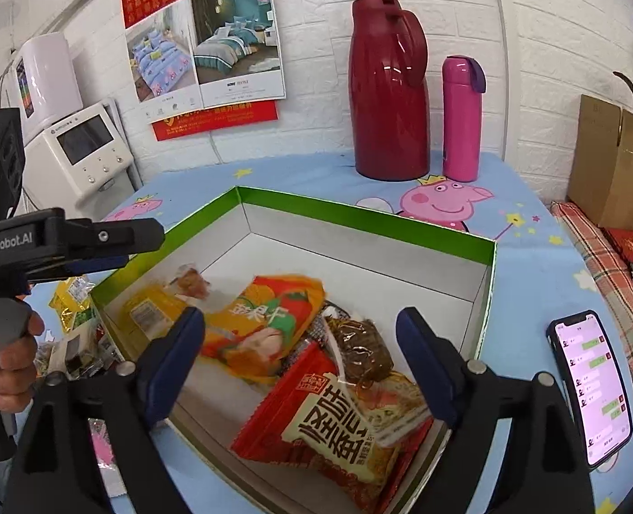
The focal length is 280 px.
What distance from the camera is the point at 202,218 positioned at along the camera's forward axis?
0.912 ft

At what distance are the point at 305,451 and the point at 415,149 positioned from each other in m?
0.412

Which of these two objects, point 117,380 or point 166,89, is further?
point 166,89

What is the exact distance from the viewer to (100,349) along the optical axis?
169mm

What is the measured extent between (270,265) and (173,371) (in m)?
0.217

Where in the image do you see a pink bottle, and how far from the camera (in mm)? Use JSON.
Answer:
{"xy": [462, 118], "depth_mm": 326}

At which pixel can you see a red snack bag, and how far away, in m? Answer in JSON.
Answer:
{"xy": [334, 431], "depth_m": 0.122}

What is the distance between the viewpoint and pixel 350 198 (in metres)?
0.384

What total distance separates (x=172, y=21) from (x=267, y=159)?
404 mm

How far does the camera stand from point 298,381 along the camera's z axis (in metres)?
0.144

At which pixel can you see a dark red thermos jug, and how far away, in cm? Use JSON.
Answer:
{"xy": [390, 89], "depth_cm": 33.6}

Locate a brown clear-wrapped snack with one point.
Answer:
(363, 346)

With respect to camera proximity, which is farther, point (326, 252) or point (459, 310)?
point (326, 252)

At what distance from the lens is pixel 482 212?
31.5 centimetres

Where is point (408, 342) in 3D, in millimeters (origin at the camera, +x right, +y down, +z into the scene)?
(37, 34, 102)

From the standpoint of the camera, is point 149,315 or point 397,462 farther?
point 149,315

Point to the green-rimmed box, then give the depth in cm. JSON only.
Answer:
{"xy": [370, 229], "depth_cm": 23.4}

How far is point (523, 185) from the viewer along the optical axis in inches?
13.80

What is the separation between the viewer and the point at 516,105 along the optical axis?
0.376 m

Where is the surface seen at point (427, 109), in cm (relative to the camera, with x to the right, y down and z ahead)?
(17.6, -22.5, 36.1)

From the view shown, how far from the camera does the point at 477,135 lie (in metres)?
0.335

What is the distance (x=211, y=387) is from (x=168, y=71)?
0.629 meters
